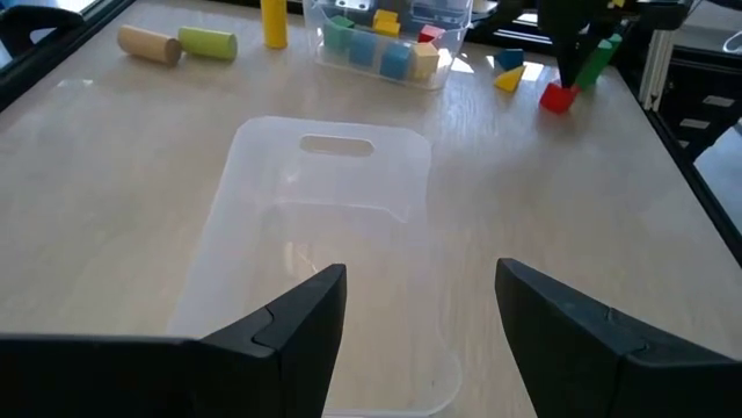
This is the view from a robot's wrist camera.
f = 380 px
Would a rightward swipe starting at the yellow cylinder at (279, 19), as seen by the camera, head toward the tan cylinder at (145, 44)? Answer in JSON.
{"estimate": "no"}
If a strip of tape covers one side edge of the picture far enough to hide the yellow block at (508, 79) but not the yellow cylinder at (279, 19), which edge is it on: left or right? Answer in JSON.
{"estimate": "right"}
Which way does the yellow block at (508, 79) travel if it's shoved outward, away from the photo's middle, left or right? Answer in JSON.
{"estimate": "right"}
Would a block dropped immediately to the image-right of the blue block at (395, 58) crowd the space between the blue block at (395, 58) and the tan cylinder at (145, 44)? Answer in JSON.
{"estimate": "no"}
